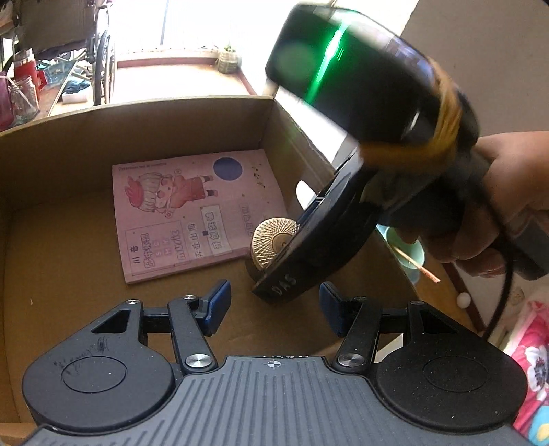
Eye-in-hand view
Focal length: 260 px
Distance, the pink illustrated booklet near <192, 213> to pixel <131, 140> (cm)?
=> 10.4
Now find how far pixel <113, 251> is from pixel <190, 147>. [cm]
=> 14.3
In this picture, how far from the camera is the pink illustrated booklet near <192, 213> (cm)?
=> 26.0
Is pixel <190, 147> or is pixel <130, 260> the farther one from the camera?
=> pixel <190, 147>
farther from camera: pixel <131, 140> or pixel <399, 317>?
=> pixel <131, 140>
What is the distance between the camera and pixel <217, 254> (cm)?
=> 25.4
